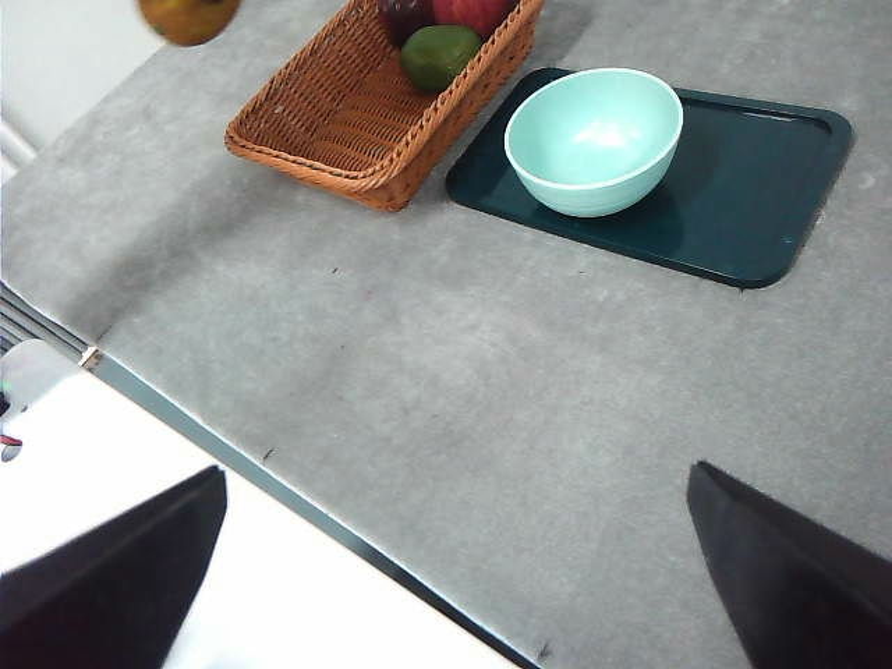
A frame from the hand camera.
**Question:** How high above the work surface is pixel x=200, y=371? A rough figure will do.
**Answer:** Around 0 inches

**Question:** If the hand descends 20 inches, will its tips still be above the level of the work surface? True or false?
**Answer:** False

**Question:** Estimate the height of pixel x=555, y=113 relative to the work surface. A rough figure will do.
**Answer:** Around 2 inches

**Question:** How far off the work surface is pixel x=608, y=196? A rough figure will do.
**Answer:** Around 2 inches

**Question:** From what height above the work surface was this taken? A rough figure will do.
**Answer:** Around 14 inches

